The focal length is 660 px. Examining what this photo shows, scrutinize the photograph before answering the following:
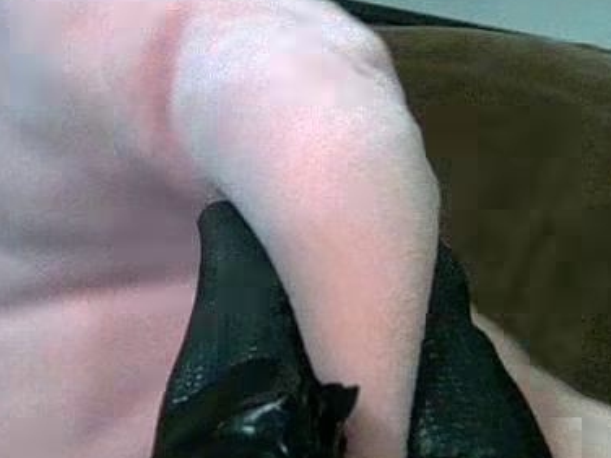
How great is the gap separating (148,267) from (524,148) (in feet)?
1.430

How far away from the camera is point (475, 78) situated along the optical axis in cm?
54.9

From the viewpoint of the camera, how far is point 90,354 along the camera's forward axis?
113 millimetres

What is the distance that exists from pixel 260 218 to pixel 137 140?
0.134 ft

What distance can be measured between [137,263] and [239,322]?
0.057 m

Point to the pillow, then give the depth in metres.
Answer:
(286, 166), 0.066 metres

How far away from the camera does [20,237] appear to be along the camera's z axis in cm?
11.9

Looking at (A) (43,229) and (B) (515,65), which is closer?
(A) (43,229)

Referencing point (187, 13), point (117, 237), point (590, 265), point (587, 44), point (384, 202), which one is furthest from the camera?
point (587, 44)

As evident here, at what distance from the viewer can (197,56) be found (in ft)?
0.287

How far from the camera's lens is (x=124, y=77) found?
0.319 ft

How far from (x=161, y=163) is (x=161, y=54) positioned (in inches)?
0.66

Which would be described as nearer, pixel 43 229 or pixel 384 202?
pixel 384 202

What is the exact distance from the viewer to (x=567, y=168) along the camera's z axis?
476 millimetres

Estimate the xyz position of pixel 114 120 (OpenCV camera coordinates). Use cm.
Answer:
(-3.0, -1.7, 10.2)

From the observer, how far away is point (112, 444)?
0.109m

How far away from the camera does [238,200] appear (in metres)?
0.075

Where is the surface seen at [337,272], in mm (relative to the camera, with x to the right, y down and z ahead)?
(3, 4, 62)
